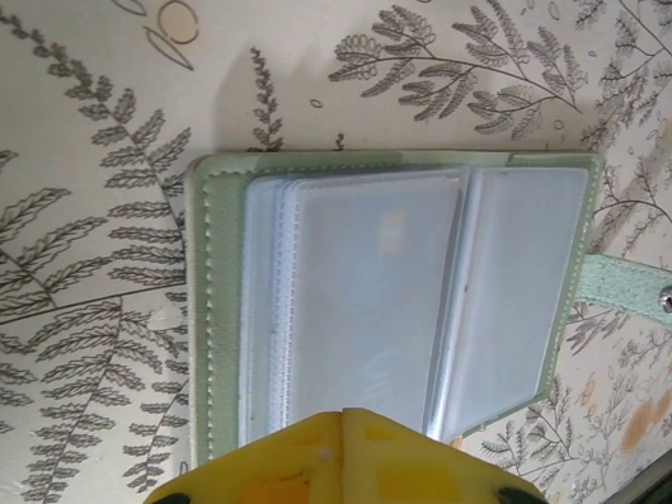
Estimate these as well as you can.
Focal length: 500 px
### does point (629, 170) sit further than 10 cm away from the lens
yes

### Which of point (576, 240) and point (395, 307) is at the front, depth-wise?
point (395, 307)

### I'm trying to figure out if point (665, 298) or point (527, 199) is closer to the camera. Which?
point (527, 199)

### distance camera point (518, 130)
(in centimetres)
approximately 15.8 cm

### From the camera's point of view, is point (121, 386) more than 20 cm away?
no

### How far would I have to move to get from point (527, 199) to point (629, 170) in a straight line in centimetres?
approximately 8.6 cm

